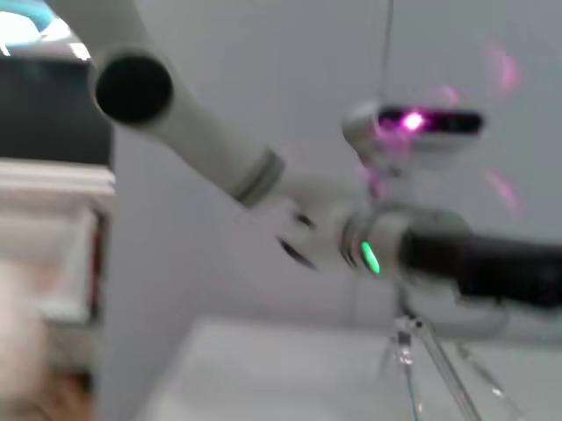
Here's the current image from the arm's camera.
* **real distance the spot at pixel 147,226 to the spot at pixel 281,89:** 27.7 cm
* **the spot at pixel 281,89 camera range:** 74.6 cm
* **camera-to-spot at pixel 147,226 distance:** 77.5 cm
* **the spot at pixel 50,117 observed depth:** 360.3 cm
* **the spot at pixel 224,264 depth from viewpoint:** 78.6 cm
* **estimated 3D distance, the spot at pixel 50,117 to the spot at pixel 224,264:** 326.7 cm
* **the spot at pixel 293,160 depth value:** 76.0 cm
* **the spot at pixel 481,205 camera distance:** 78.5 cm
